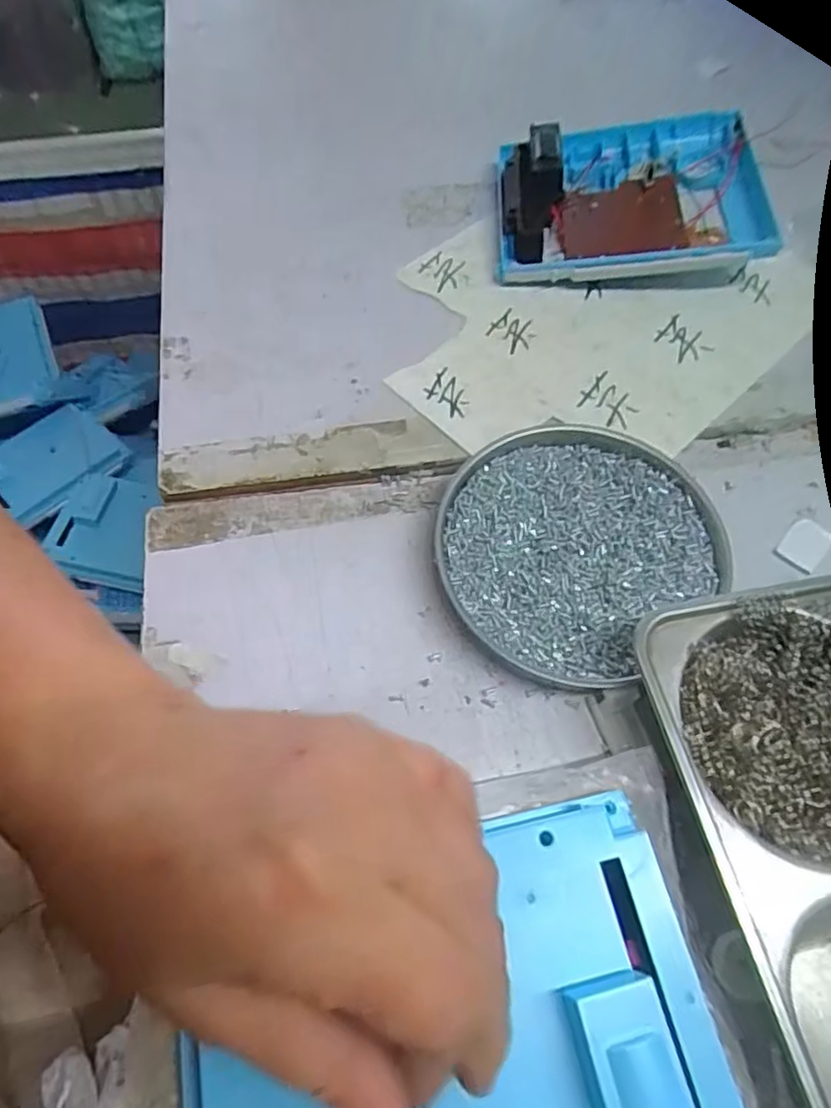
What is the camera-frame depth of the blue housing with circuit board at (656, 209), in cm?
42.7
